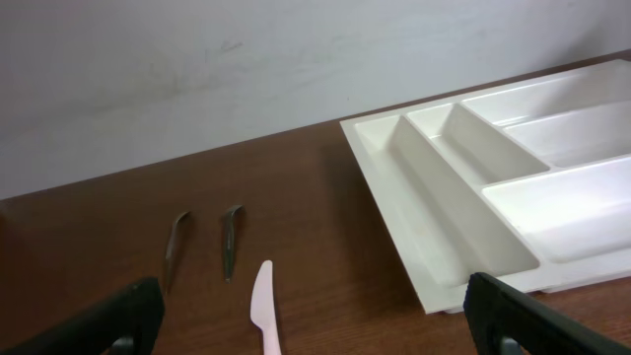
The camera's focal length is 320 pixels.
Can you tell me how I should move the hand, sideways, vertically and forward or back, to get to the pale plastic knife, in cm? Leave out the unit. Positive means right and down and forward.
-5.0, +16.1, +14.0

